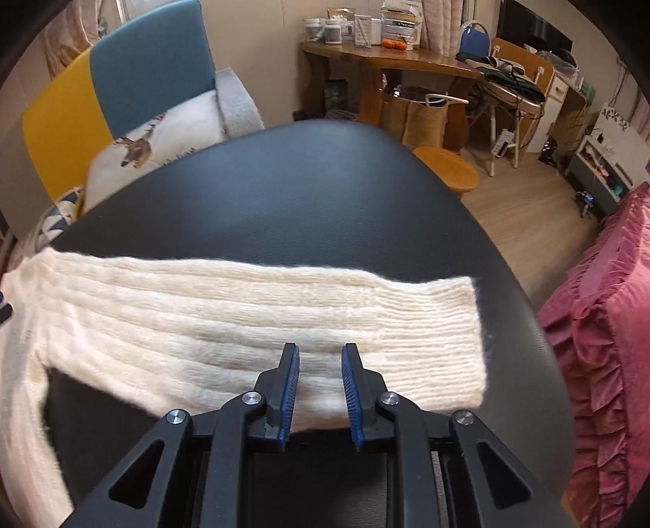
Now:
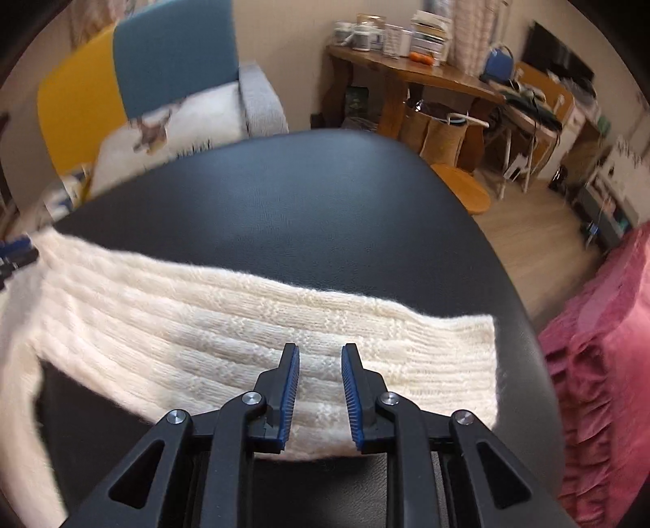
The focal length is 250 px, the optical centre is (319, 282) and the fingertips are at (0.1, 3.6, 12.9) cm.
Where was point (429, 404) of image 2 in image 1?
[408, 371]
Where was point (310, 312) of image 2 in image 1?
[281, 288]
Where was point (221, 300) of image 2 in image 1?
[200, 287]
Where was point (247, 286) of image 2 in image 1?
[223, 271]
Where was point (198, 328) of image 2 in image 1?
[181, 315]
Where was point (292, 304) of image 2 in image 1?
[264, 282]
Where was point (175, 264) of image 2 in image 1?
[159, 260]
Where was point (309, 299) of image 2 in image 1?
[279, 276]
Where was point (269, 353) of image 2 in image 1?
[244, 330]
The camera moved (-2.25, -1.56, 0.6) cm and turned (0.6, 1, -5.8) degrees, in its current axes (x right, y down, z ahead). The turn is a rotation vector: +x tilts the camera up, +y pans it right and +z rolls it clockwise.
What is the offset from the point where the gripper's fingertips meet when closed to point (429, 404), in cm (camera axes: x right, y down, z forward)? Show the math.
In image 1: (408, 371)
Lens distortion: too large to triangulate
Estimated depth ≈ 12.4 cm
Right of the camera ≈ 6.4 cm
Down from the camera ≈ 7.2 cm
From the fingertips = (right, down, depth) − fingertips = (6.4, 7.2, 12.4) − (0.1, 3.6, 12.9) = (6.3, 3.6, -0.5) cm
Is that point where the fingertips would close? no
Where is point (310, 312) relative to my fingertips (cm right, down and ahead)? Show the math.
In image 1: (281, 288)
Lens distortion: small
Corrected for the turn = (281, 288) rotated by (-0.6, -1, 5.8) degrees = (276, 287)
Shift in x = 276 − 310 = -34 px
Pixels from centre = 276 − 319 = -43 px
Depth = (focal length × move right − pixels from centre × move ahead) / shift = (250 × (-2.25) − (-43) × 0.6) / (-34) = (-562.5 − (-25.8)) / (-34) = -536.7 / (-34) = 15.8 cm
Right of the camera = (x − centre x) × depth / focal length = (310 − 319) × 15.8 / 250 = -0.6 cm
Down from the camera = (y − centre y) × depth / focal length = (312 − 282) × 15.8 / 250 = 1.9 cm
From the fingertips = (right, down, depth) − fingertips = (-0.6, 1.9, 15.8) − (0.1, 3.6, 12.9) = (-0.7, -1.7, 2.9) cm
Is that point where the fingertips would close? no
